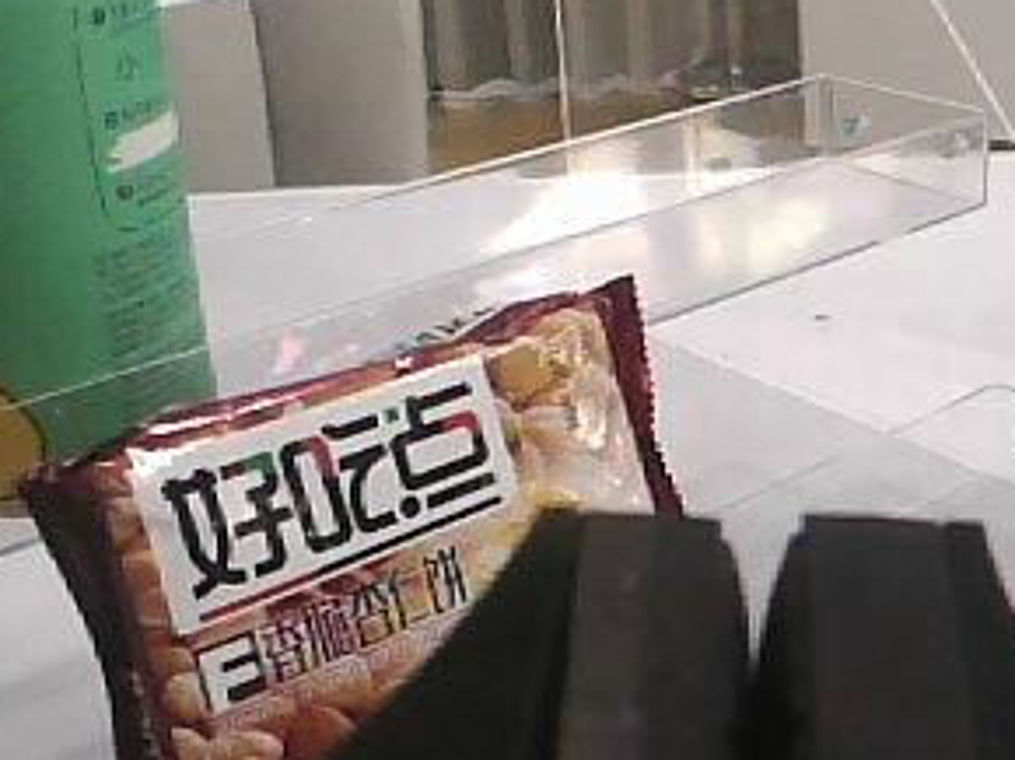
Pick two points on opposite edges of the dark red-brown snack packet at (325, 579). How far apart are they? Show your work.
True span ≈ 13.3 cm
Endpoints: (98, 657), (661, 465)
Span in the image = √((661 − 98)² + (657 − 465)²) = 595 px
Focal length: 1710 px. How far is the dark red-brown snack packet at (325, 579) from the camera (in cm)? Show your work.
Depth = focal length × true span / span in the image = 1710 × 13.3 / 595 = 38.2 cm
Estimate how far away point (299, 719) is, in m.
0.350
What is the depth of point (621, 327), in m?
0.414
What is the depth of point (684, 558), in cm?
10.8
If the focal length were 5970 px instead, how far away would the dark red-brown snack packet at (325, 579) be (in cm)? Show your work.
Depth = focal length × true span / span in the image = 5970 × 13.3 / 595 = 133.4 cm
